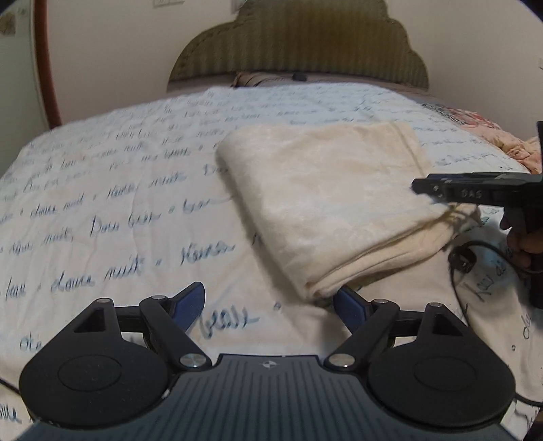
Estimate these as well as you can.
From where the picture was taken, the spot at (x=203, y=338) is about 141 mm away.
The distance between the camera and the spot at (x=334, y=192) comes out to 213 mm.
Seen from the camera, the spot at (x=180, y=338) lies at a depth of 72 mm.
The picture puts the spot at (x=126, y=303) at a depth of 155 mm.
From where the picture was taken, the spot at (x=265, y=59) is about 1301 mm away.
